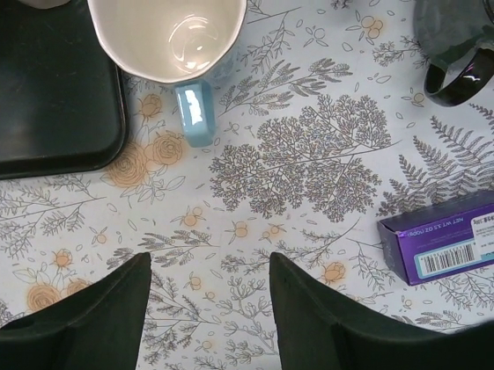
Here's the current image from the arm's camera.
Input: so is the dark translucent mug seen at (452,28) more than 0.47m from the fingertips in a straight line or what? Write 1 for yes and 0 for no.
Output: 0
Input: Assuming the camera doesn't move, which way should the purple barcoded box seen at (439,241) be pushed sideways so it sits in the horizontal centre of the image?
Output: Left.
Input: Is advancing the gripper 0.048m enough to take its fingertips past the purple barcoded box seen at (439,241)? Write 1 for yes and 0 for no.
Output: 0
Input: Which way, up or down in the image, would the dark translucent mug have to slide to end up at the purple barcoded box seen at (439,241)?
Output: Down.
